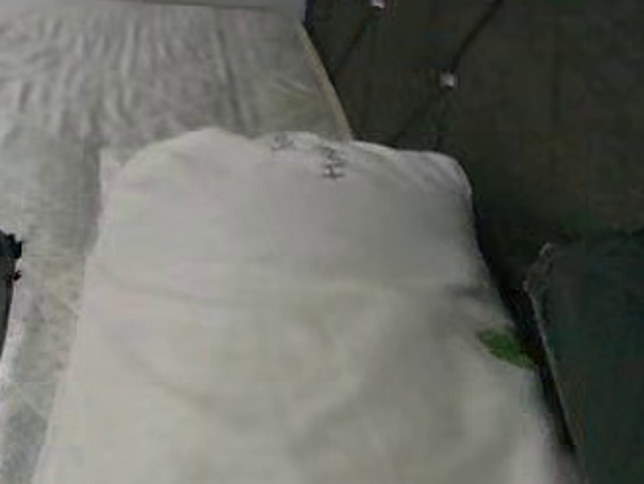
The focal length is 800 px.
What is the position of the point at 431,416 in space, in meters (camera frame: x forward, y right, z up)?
(0.436, 0.056, -0.091)

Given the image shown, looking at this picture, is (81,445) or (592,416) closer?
(592,416)

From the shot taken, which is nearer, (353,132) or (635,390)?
(635,390)

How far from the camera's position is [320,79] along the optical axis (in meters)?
1.182

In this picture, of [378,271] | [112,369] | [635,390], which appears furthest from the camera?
[378,271]

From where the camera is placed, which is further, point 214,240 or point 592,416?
point 214,240

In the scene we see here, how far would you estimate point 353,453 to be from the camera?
0.402 meters

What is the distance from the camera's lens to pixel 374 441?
1.349 feet

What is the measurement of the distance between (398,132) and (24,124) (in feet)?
1.459

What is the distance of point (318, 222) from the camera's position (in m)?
0.579

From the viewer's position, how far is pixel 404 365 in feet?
1.504

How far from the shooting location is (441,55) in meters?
0.793

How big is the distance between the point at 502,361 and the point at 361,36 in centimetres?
65.8

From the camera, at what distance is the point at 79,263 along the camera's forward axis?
0.740 m

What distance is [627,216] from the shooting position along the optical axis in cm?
51.3

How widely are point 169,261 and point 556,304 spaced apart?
18.56 inches

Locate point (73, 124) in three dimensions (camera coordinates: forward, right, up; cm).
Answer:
(95.0, -30.6, 14.6)

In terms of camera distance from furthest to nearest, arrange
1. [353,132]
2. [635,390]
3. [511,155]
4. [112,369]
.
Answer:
[353,132], [511,155], [112,369], [635,390]

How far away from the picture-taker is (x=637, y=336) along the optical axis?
87 mm

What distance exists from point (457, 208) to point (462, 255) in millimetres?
80

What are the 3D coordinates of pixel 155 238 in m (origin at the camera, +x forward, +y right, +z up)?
(0.595, -0.126, 0.003)

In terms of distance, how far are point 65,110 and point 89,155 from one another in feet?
0.378

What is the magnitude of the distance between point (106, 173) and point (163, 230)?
309mm
